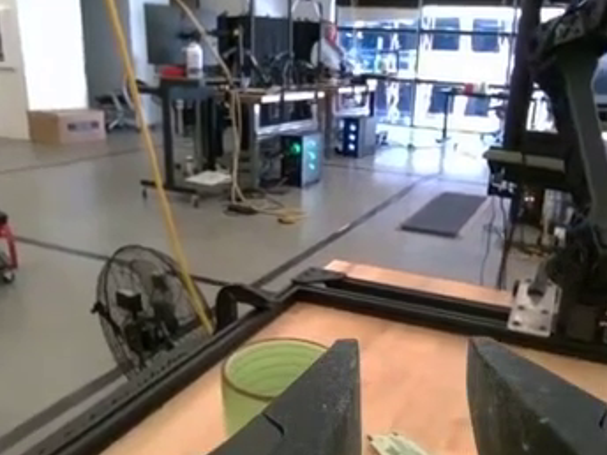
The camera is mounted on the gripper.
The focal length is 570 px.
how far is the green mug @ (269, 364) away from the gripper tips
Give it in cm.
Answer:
Roughly 35 cm.
